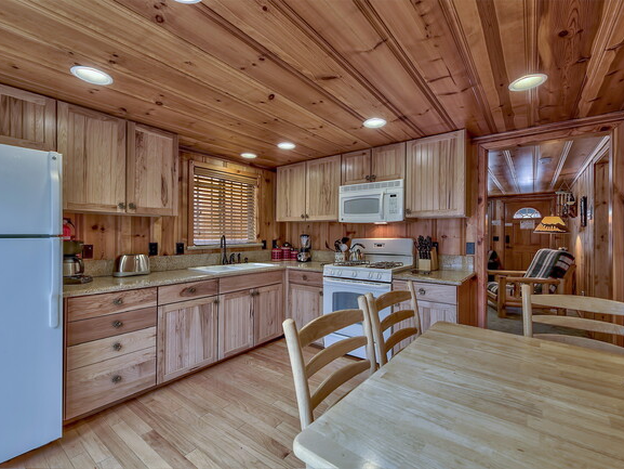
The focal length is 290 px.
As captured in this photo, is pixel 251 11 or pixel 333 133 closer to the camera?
pixel 251 11

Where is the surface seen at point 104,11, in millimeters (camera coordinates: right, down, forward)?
(-852, -918, 1246)

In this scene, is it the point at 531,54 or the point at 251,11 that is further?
the point at 531,54

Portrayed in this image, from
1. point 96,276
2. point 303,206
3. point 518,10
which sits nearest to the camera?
point 518,10

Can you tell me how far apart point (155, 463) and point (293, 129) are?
2422mm

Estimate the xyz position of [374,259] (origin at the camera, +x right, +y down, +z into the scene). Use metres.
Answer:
(0.71, 0.28, 3.27)

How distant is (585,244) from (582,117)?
3.06 metres

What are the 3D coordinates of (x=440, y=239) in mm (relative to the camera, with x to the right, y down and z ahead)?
(1336, 55, 2997)

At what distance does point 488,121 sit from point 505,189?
5.00 meters

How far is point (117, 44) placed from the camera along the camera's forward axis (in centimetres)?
146

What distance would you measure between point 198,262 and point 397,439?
292cm

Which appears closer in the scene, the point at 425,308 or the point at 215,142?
the point at 425,308

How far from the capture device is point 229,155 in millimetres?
3434

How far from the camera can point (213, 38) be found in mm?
1399

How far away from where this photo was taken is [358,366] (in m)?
1.07

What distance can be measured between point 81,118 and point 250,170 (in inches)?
72.2

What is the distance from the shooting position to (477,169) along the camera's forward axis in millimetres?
2780

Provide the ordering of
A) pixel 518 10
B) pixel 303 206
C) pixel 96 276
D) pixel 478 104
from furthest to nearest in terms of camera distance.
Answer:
1. pixel 303 206
2. pixel 96 276
3. pixel 478 104
4. pixel 518 10

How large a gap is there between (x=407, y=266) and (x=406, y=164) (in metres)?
1.01

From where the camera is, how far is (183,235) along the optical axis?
122 inches

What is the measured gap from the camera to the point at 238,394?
2.23 metres

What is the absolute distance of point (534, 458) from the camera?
22.2 inches

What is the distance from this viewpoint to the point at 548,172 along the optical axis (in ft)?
15.4
